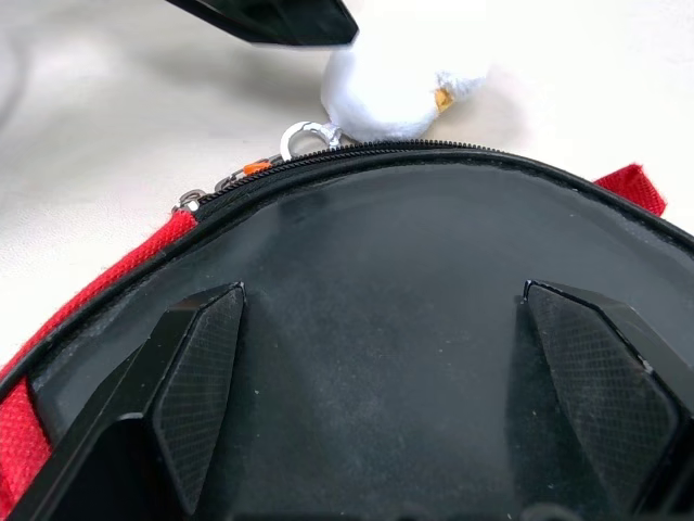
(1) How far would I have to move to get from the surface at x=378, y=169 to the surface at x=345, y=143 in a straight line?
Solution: about 3.0 cm
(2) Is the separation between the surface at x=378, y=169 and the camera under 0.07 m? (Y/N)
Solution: N
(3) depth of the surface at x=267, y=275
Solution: about 10.6 cm
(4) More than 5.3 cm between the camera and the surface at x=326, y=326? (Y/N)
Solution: Y
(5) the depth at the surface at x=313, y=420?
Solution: about 8.8 cm
